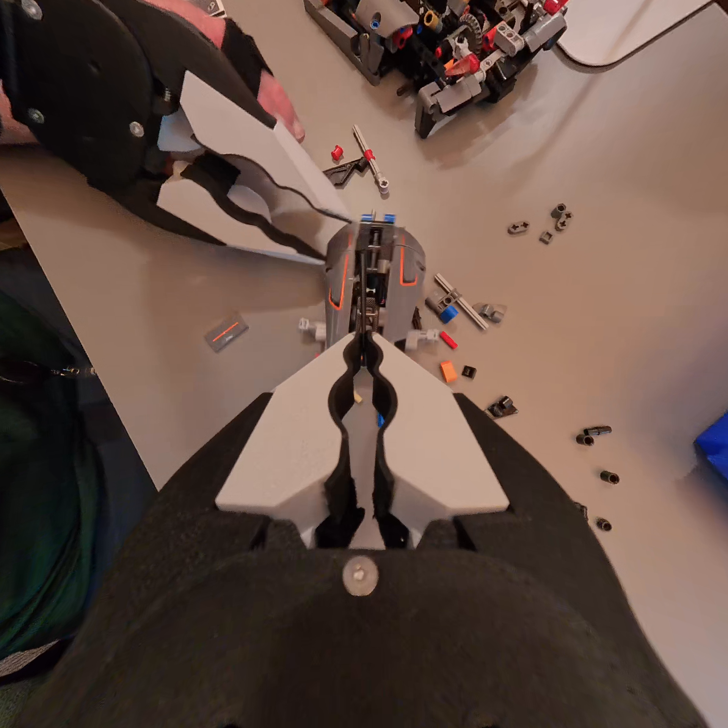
<question>depth from camera for the grey Lego sub-assembly located at x=410, y=272
Report lengths in centimetres. Just the number.</question>
<answer>19.0</answer>
<question>how about point x=633, y=66, is it farther than 10cm from the camera
True or false?</question>
<answer>True</answer>
<question>Distance of point x=673, y=408 from the lens, in centimetres? Just the number.</question>
<answer>21.5</answer>
<question>ok so point x=53, y=263 and point x=145, y=10, which one is further away from the camera in this shot</question>
<answer>point x=53, y=263</answer>
<question>what is distance of point x=413, y=194 to the camera
Report lengths in centimetres. Just the number.</question>
<answer>24.5</answer>
